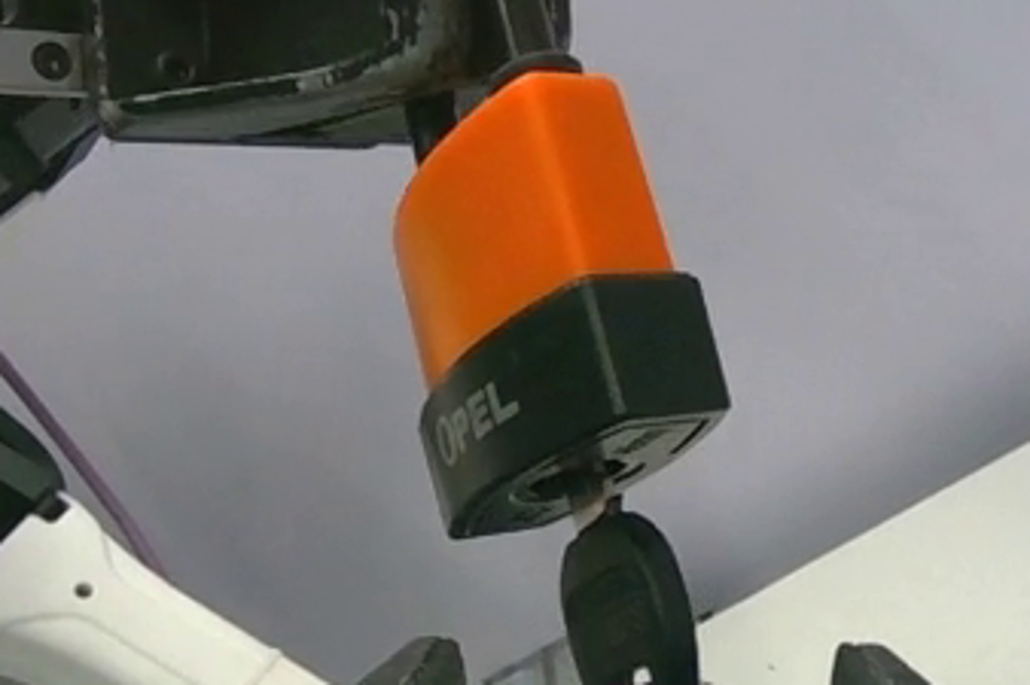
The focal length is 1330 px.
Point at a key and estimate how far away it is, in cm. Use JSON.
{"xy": [629, 625], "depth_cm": 14.4}
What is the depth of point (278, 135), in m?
0.206
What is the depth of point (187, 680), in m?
0.510
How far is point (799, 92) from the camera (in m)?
0.711
